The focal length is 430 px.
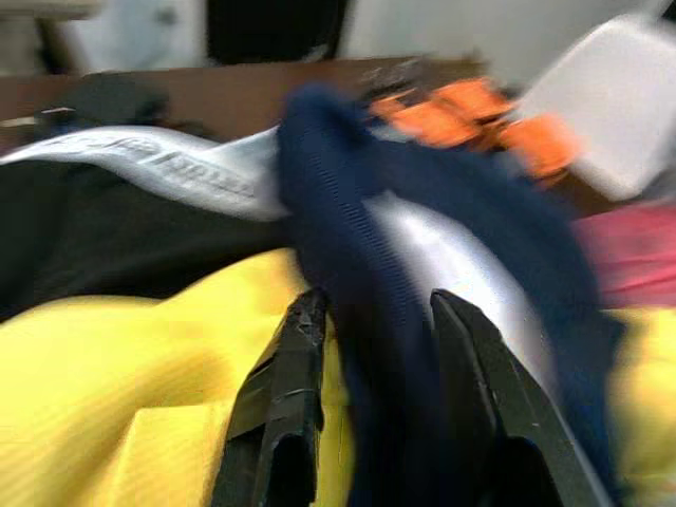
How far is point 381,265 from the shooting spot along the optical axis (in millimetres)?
108

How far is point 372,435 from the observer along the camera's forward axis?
0.334 ft

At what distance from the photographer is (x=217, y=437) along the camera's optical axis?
0.259 ft

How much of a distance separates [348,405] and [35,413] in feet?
0.211

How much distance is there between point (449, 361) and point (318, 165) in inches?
2.41

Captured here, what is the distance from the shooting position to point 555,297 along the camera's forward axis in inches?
6.02

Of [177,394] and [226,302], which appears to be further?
[226,302]

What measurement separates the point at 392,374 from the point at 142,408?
0.178ft

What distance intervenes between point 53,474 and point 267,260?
0.083m

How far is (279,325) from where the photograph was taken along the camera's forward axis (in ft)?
0.303

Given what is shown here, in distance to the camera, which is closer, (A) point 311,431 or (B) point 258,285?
(A) point 311,431

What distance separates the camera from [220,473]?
0.204 feet

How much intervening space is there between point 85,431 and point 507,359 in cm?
7.6

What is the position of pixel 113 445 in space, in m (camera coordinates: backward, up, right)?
(-0.075, -0.035, -0.039)

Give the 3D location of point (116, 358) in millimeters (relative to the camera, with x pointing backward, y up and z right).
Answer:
(-83, -22, -43)

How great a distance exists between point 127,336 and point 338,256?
2.07 inches

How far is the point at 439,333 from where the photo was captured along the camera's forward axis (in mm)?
95

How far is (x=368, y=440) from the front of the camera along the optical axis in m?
0.102

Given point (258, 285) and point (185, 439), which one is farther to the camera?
point (258, 285)

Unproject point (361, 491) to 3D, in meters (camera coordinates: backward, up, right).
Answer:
(-0.098, -0.057, 0.006)

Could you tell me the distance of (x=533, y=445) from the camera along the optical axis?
0.210ft
